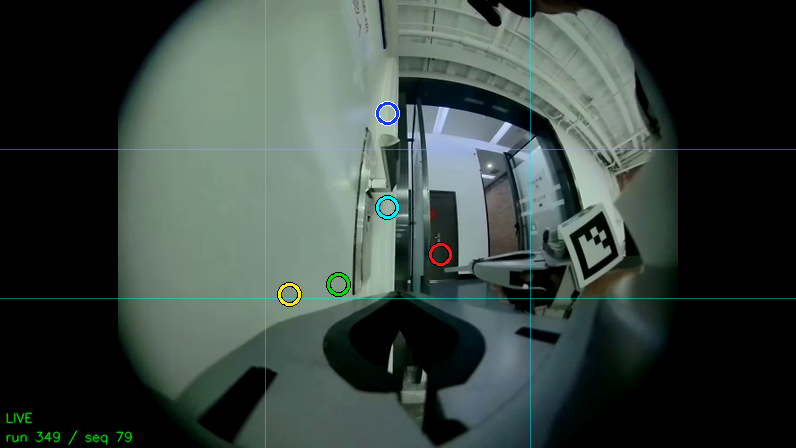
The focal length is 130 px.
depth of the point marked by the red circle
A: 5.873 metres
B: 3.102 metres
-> B
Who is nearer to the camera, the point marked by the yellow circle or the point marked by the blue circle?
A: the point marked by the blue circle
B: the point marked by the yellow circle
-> B
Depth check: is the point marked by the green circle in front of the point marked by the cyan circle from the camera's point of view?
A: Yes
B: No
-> A
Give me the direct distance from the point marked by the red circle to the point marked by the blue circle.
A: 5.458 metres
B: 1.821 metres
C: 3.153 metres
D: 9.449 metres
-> C
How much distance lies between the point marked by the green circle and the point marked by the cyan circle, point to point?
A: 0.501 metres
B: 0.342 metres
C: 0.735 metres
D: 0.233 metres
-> D
